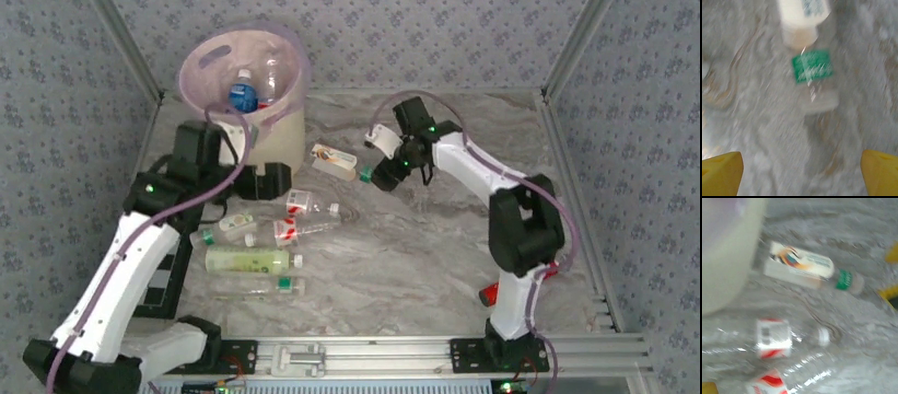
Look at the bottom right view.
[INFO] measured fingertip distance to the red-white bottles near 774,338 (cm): 21.6
